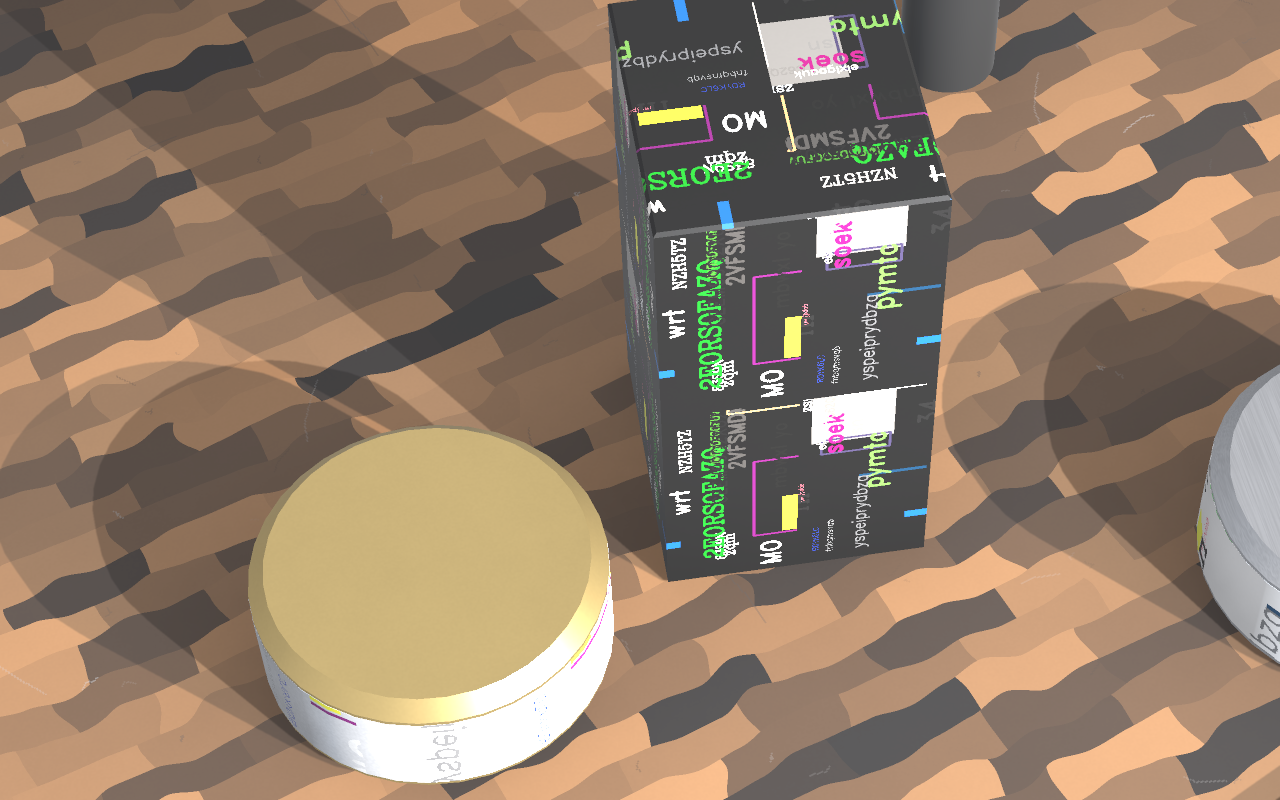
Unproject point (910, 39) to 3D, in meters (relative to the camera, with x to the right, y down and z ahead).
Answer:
(0.075, -0.101, 0.785)

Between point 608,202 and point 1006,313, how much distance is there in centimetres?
11.4

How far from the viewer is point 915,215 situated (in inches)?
23.55

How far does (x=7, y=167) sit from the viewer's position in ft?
2.583

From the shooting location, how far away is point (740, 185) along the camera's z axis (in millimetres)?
599

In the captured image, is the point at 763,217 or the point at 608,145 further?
the point at 608,145

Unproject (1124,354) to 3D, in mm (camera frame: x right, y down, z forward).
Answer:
(126, -12, 733)

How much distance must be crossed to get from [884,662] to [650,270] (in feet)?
0.412

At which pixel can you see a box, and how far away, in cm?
[779, 276], 60.8 cm

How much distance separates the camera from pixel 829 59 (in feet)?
2.040

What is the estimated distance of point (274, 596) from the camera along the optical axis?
652mm

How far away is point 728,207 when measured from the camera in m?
0.596

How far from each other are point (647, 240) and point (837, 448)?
81 millimetres

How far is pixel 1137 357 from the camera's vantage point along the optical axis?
732 mm

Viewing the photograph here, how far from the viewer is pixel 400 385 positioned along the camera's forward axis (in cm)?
73.5

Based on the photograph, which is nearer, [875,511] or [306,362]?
[875,511]

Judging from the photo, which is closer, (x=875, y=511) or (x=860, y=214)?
(x=860, y=214)

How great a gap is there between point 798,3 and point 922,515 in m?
0.133
